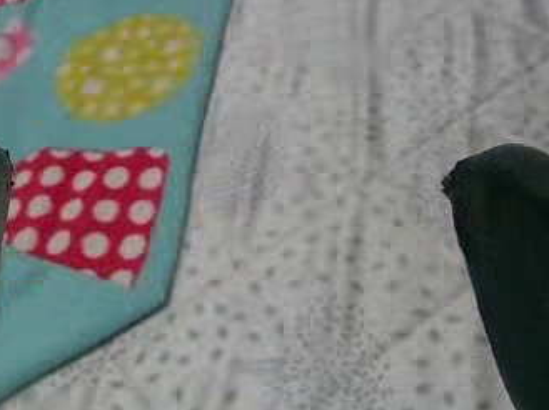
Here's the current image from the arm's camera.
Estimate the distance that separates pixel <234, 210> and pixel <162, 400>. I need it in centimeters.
13.7 cm
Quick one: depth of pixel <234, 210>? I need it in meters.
0.477 m
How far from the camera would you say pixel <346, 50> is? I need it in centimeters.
55.7 cm
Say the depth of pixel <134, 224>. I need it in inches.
18.8 in
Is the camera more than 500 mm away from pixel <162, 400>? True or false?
false
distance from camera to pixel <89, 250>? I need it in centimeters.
46.6 cm
